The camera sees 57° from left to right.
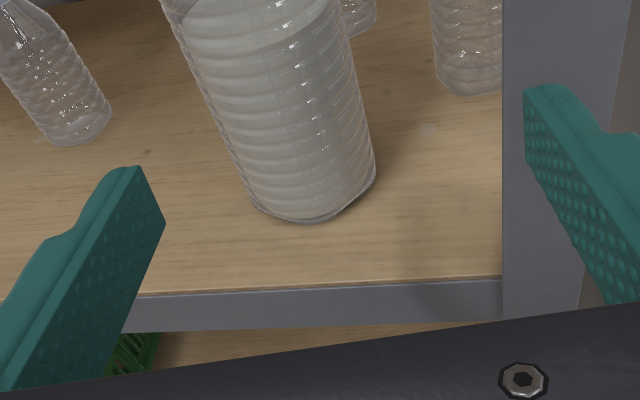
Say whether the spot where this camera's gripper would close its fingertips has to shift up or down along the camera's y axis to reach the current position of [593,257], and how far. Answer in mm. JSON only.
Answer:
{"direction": "down", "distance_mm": 21}

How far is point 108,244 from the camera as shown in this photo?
5.10 inches

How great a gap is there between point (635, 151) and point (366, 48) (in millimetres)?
368

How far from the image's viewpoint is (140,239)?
14.5cm

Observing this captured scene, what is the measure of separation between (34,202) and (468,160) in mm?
305

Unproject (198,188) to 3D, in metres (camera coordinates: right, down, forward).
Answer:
(-0.082, -0.008, 0.392)

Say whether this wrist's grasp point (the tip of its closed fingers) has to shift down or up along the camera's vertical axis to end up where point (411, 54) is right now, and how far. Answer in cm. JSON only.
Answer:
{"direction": "up", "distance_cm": 9.9}

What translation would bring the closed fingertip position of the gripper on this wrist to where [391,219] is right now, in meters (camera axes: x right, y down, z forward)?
(0.038, 0.021, 0.184)

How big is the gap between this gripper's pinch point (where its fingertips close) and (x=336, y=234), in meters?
0.188

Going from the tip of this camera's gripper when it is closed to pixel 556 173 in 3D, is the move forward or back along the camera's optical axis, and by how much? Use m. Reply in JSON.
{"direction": "back", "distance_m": 0.030}

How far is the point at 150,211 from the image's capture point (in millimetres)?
155

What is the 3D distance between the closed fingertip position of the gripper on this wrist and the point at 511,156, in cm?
10.6

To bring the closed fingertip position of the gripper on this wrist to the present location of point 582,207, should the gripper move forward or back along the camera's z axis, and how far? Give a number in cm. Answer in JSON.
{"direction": "back", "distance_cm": 4.5}

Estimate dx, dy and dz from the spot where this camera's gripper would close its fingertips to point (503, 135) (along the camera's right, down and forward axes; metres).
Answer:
(0.067, -0.014, 0.069)

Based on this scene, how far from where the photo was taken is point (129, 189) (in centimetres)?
14.5

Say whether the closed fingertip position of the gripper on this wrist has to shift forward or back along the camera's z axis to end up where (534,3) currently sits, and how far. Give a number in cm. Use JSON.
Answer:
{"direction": "forward", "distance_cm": 2.8}

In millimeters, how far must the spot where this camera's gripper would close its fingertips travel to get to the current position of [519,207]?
129

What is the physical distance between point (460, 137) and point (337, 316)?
0.136 metres

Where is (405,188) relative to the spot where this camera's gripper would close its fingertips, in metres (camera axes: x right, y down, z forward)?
(0.049, 0.003, 0.197)

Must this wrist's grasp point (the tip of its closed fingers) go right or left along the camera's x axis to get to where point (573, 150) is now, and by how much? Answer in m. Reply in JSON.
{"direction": "right", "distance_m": 0.046}
